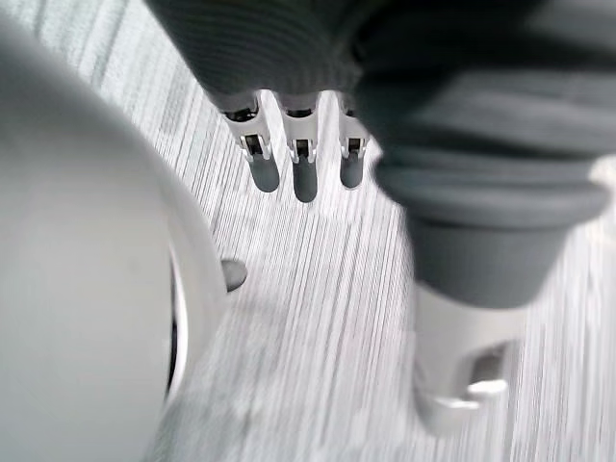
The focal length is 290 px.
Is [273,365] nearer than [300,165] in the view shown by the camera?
No

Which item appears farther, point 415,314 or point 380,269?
point 380,269

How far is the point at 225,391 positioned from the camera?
1.741 ft

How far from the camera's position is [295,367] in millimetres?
558

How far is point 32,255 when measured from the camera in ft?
0.218

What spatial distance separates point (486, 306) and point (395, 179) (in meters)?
0.047

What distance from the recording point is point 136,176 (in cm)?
9.2

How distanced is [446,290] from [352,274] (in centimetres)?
51.4

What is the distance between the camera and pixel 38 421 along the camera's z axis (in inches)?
2.53

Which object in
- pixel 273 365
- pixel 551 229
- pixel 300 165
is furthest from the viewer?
pixel 273 365

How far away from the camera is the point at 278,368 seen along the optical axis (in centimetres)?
55.1

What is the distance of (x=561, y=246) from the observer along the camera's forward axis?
74 millimetres

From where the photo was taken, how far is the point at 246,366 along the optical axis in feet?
1.776

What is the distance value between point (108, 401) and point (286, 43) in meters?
0.098

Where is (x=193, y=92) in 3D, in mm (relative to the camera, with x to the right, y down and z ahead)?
(-224, -269, 534)

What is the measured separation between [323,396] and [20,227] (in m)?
0.589

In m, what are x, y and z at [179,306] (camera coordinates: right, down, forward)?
(-0.047, 0.023, 0.100)

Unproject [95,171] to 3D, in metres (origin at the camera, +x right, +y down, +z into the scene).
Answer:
(-0.062, -0.019, 0.082)

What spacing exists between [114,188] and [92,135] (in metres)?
0.017

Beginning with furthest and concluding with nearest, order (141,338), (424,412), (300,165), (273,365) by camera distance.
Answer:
(273,365), (300,165), (424,412), (141,338)

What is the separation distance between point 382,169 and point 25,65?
0.100 meters

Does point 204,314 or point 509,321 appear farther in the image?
point 204,314

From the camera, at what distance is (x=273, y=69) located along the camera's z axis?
0.208ft
